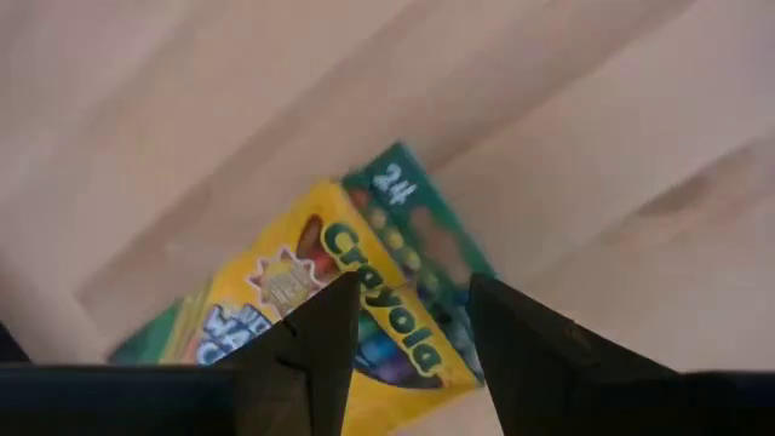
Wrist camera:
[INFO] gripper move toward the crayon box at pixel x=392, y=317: 8 millimeters left, then 9 millimeters down, then 1 millimeter back
